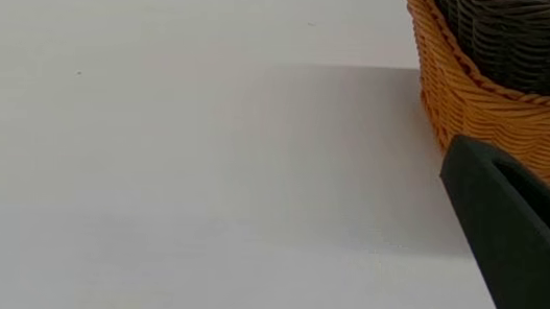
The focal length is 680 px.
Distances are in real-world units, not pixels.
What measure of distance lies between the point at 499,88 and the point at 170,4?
1.074ft

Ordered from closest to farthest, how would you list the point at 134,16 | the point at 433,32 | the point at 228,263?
the point at 228,263, the point at 433,32, the point at 134,16

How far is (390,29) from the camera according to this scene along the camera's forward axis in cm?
62.9

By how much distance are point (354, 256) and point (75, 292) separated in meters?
0.16

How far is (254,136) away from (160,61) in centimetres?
11.7

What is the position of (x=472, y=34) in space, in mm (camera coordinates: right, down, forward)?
(106, -66, 402)

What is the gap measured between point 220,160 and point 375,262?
121 millimetres

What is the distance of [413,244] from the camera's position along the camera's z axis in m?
0.41

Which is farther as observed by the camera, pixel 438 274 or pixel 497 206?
pixel 438 274

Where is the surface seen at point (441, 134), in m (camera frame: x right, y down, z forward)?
(0.109, -0.013, 0.484)

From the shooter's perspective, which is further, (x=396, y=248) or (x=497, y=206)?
(x=396, y=248)

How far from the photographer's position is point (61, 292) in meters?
0.34

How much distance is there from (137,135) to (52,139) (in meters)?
0.06

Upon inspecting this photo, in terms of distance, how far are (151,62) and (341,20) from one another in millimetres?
189

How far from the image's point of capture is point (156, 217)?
0.40m

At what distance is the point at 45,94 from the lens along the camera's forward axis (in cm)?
48.0

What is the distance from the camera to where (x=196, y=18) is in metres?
0.60

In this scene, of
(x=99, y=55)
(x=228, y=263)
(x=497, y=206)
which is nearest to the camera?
(x=497, y=206)

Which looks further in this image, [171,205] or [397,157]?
[397,157]

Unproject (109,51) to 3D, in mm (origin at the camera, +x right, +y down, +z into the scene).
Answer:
(-137, -84, 541)

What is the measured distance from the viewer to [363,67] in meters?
0.57

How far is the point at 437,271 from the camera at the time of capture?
0.40 metres

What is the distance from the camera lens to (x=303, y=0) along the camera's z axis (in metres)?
0.66
